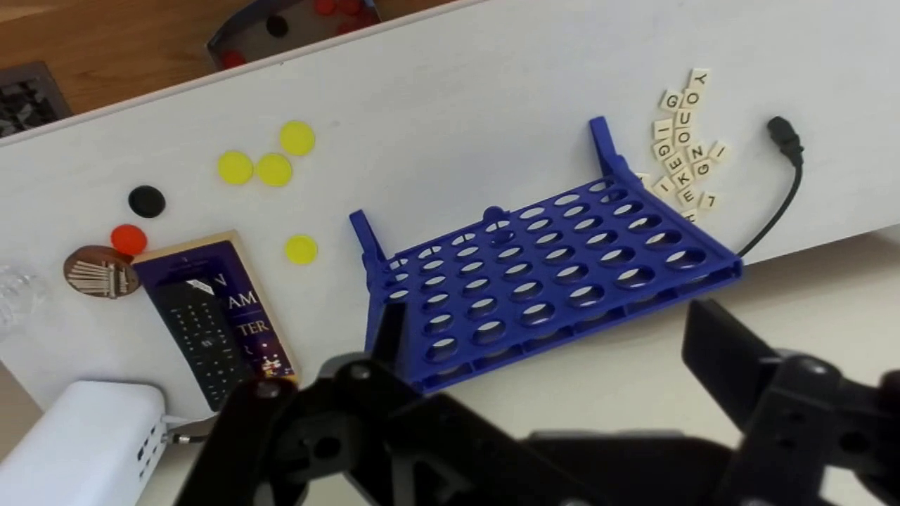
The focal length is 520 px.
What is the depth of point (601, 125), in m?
0.52
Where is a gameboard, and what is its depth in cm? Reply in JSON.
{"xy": [555, 292], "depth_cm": 36.2}
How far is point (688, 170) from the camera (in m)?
0.56
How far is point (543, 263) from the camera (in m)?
0.40
